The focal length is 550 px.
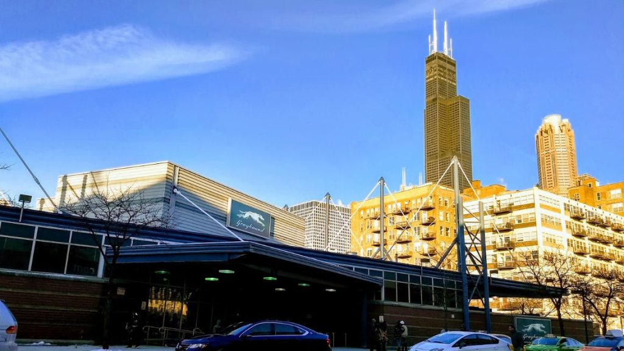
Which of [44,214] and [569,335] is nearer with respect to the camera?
[44,214]

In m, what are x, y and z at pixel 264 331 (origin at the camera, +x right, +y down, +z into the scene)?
(-1.42, 4.63, 16.39)

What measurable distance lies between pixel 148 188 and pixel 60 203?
7.67 metres

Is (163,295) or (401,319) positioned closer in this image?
(163,295)

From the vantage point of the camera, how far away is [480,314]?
1671 inches

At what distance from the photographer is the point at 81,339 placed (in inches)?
950

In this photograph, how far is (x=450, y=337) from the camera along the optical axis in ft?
59.5

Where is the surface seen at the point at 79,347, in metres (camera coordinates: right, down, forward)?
(-9.57, 7.06, 22.69)

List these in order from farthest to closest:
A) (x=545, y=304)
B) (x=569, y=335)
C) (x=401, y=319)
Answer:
1. (x=545, y=304)
2. (x=569, y=335)
3. (x=401, y=319)

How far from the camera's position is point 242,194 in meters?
42.4

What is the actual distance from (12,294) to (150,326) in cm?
627

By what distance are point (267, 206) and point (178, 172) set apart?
11.2 meters

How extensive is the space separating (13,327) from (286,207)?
145 ft

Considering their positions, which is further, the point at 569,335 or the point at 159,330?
the point at 569,335

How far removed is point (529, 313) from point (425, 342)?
49.3 m

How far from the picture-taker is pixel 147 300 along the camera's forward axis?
87.4 feet

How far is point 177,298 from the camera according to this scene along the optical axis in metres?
28.0

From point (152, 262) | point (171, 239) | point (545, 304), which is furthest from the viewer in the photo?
point (545, 304)

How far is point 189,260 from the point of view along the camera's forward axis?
23328mm

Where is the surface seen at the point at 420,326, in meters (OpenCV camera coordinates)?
(7.20, 10.08, 36.69)

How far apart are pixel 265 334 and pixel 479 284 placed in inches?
1298

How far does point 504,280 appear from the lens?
43031 mm

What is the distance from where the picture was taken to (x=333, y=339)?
33.1 metres
